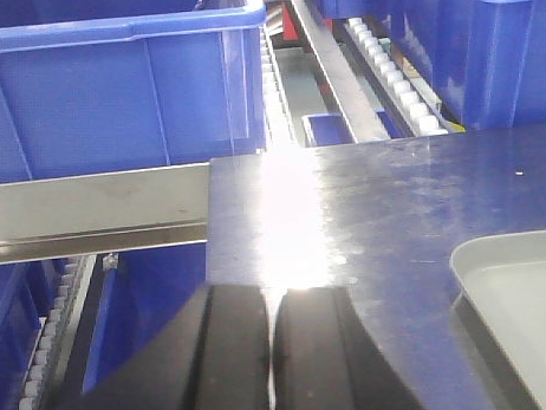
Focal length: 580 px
depth reading for the shelf at [46, 213] - 23.7in.
camera range to the spot at pixel [169, 118] - 21.8in.
the spot at pixel [413, 53] depth from viewpoint - 29.2in.
the spot at pixel [140, 342] camera distance - 45.8in.
the spot at pixel [463, 394] observed depth - 11.4in.
the spot at pixel [356, 369] observed depth - 3.7in.
the spot at pixel [267, 365] range from camera - 3.8in.
distance between the spot at pixel [413, 53] and the spot at pixel [169, 118] - 13.8in.
